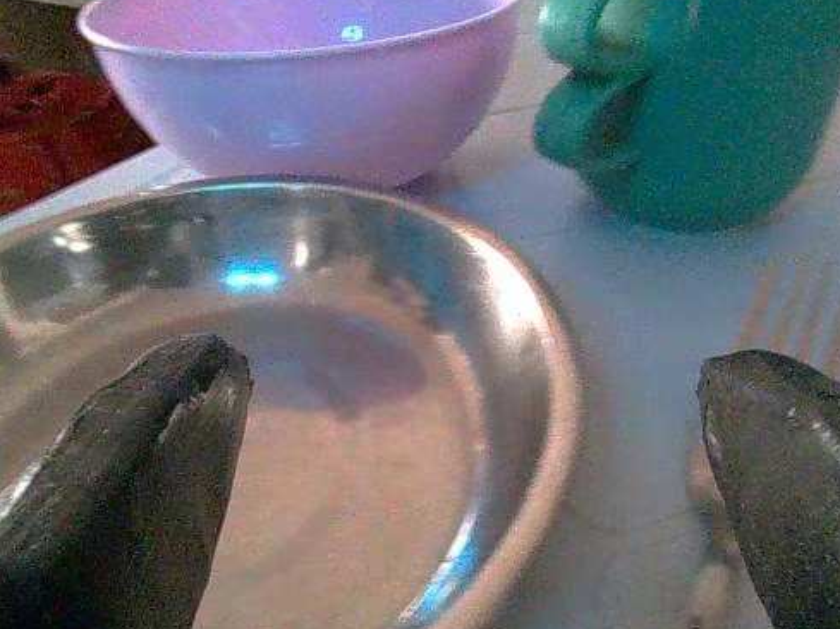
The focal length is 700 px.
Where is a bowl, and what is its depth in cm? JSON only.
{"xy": [322, 62], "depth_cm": 19.3}
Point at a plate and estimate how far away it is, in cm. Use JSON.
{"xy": [413, 421], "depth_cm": 16.5}
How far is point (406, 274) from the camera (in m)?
0.187
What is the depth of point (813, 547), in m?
0.073
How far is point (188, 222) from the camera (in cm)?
19.8
